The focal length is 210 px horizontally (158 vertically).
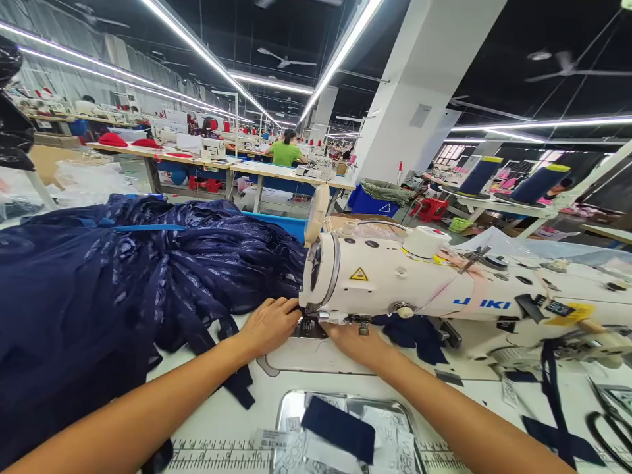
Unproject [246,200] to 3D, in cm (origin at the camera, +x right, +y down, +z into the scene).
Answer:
(-92.5, -64.0, 268.6)

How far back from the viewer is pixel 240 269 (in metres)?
0.348

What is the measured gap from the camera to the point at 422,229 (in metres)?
0.260

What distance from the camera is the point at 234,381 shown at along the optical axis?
0.874ft

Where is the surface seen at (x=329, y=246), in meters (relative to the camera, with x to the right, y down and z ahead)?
(0.014, 0.014, 0.232)

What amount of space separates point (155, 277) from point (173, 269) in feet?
0.143

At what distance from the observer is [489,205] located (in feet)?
1.861

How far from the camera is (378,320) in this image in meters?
0.406

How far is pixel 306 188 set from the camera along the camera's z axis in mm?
2201

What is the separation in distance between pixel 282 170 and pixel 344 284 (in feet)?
6.359

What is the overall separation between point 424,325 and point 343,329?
20.4 centimetres

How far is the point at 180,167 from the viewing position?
5.772 ft

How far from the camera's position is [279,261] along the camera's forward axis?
1.466ft

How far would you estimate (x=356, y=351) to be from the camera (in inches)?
11.91

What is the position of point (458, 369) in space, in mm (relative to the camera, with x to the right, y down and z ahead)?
(239, 296, 367)

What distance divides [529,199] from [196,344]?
0.803 metres

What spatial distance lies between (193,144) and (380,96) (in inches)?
84.79

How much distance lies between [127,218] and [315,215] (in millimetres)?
356
